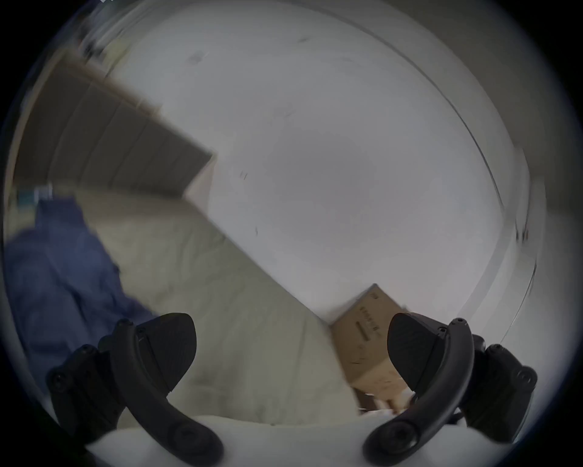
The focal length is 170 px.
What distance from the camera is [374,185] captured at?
3.659 ft

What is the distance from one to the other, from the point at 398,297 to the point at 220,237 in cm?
144.3

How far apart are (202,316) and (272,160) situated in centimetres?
100.0

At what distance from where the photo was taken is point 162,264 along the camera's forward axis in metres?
0.444

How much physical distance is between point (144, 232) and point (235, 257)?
0.551 m

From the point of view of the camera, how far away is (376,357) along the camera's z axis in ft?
2.312

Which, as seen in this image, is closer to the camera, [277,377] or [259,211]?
[277,377]

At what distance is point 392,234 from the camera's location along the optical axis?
115.6 cm

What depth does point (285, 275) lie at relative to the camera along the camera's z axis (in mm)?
1181

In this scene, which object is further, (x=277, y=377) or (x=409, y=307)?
(x=409, y=307)

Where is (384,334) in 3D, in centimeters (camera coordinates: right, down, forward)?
(53.9, 58.0, 79.7)

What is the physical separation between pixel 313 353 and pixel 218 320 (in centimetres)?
56.0

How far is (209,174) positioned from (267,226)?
56.3 centimetres

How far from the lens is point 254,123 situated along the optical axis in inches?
41.73

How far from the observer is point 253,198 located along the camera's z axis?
3.678ft

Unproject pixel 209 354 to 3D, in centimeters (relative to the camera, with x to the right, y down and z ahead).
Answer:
(-21.2, 31.1, 34.2)

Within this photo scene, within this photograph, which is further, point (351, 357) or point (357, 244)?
point (357, 244)

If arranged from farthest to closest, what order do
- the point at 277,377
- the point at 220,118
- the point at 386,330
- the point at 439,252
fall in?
1. the point at 439,252
2. the point at 220,118
3. the point at 386,330
4. the point at 277,377

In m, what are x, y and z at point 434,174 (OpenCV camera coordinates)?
(1.234, -0.516, 1.093)

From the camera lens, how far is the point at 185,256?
1.890 ft

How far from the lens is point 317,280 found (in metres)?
1.192

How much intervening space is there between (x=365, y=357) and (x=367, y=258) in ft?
2.239

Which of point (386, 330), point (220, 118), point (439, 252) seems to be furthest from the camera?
point (439, 252)
